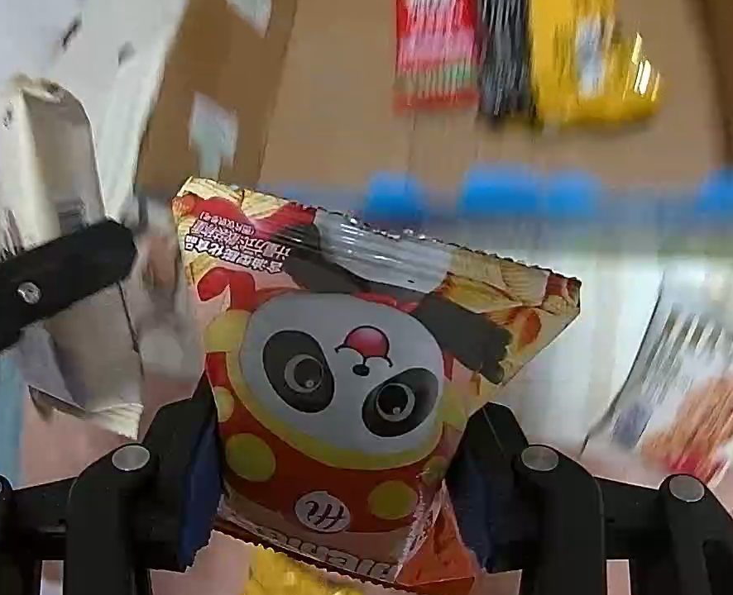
In the real scene, the spot at pixel (195, 159) and the spot at pixel (348, 378) are separated by 295mm, point to point.
In camera coordinates, the spot at pixel (199, 459) has a depth of 83mm.
Measured in 3D, the distance from the spot at pixel (450, 339) to the spot at pixel (69, 32) is 1241mm.
The image puts the spot at pixel (44, 31) at a depth of 885mm.
Depth comparison of the spot at pixel (195, 159) and the spot at pixel (348, 378): the farther is the spot at pixel (195, 159).
The distance from the camera to the spot at pixel (450, 339) comes out to 81mm.
Of the spot at pixel (69, 32) and the spot at pixel (194, 454), the camera is farther from the spot at pixel (69, 32).
